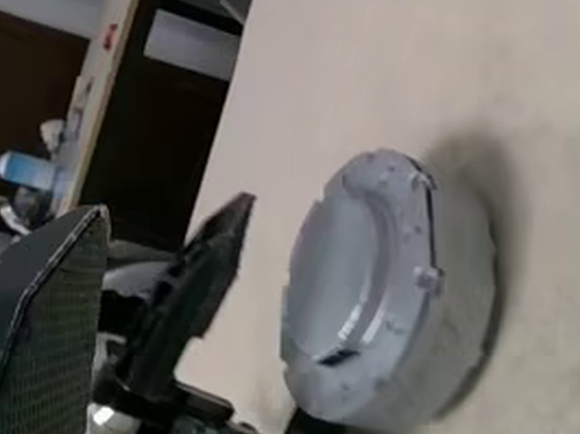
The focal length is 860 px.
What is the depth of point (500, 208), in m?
0.244
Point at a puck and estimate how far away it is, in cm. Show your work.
Location: (387, 288)
Opposite edges: (363, 427), (416, 160)
Size in the image = sqrt((416 - 363)**2 + (427 - 160)**2) = 272 px
True size ~ 7.8 cm
Depth = focal length * true size / size in the image = 860 * 7.8 / 272 = 24.7 cm
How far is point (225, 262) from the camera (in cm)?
27.2
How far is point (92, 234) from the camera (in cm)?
9.7
